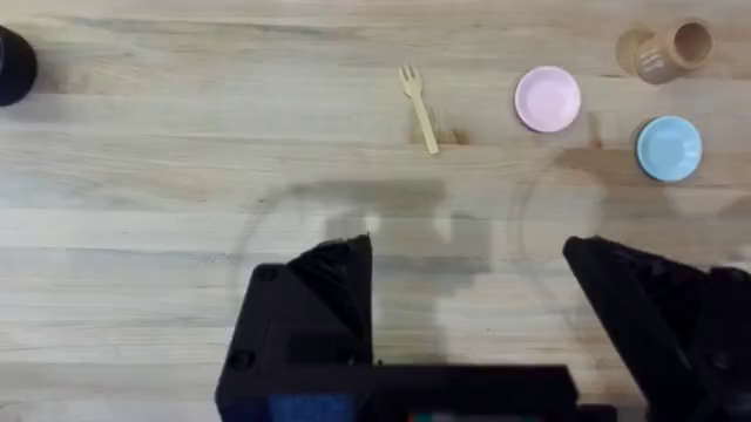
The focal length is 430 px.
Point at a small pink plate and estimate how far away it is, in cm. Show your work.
Pixel: (548, 93)
Edges: (515, 99), (580, 99)
Size in the image = 580 - 515 = 65 px
Real size ≈ 7.8 cm
Depth = focal length * real size / size in the image = 430 * 7.8 / 65 = 51.6 cm
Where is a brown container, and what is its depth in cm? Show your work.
Pixel: (674, 53)
Edges: (663, 30), (685, 74)
Size in the image = sqrt((685 - 663)^2 + (74 - 30)^2) = 49 px
Real size ≈ 5.5 cm
Depth = focal length * real size / size in the image = 430 * 5.5 / 49 = 48.3 cm
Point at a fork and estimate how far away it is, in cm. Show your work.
Pixel: (411, 75)
Edges: (407, 66), (434, 154)
Size in the image = sqrt((434 - 407)^2 + (154 - 66)^2) = 92 px
Real size ≈ 11.2 cm
Depth = focal length * real size / size in the image = 430 * 11.2 / 92 = 52.3 cm
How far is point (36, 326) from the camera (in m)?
0.50
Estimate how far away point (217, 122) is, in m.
0.51
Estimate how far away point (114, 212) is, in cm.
50.6
